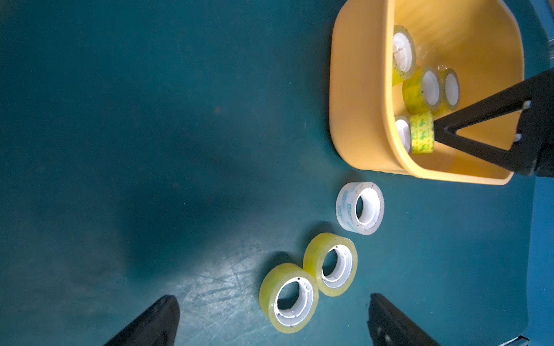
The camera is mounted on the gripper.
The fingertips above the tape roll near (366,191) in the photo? No.
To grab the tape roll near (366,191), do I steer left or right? I'd say right.
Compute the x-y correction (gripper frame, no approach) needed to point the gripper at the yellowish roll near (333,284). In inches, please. To line the gripper up with the yellowish roll near (333,284) in its own frame, it should move 2.0 inches right and 2.3 inches down.
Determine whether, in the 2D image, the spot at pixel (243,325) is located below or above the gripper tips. In the 2D image, the spot at pixel (243,325) is below the gripper tips.
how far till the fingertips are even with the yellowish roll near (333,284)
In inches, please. About 1.9 inches.
